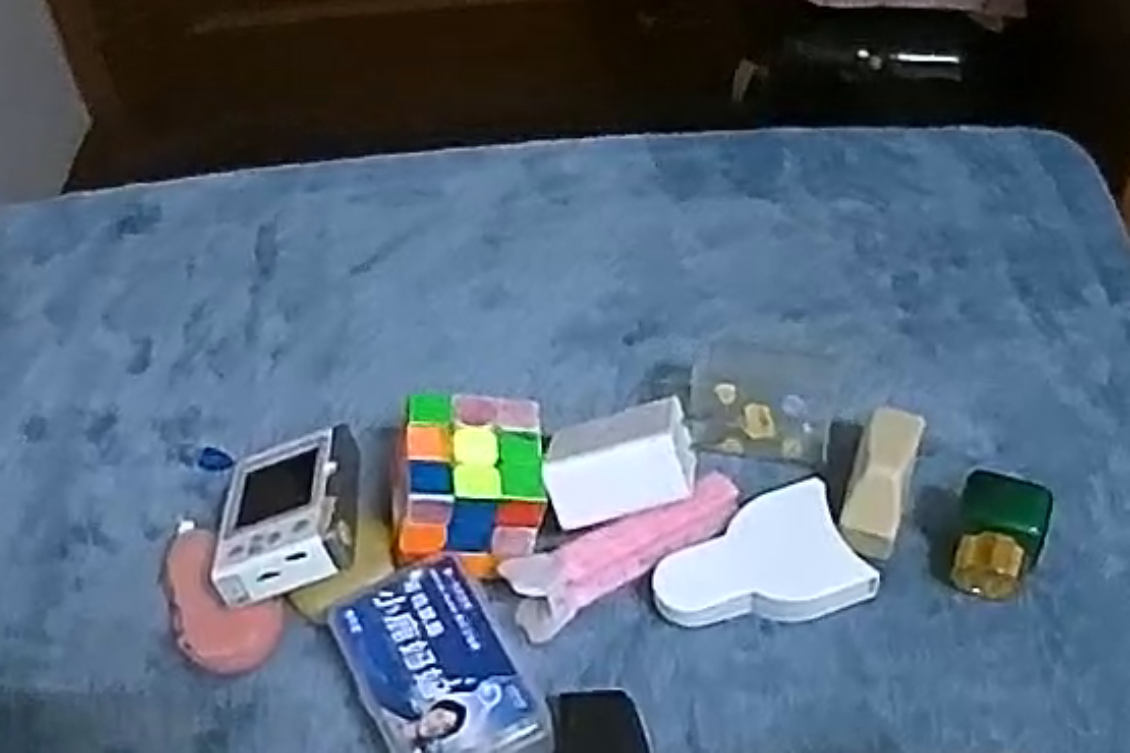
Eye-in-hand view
true width of the puzzle cube - 55 mm
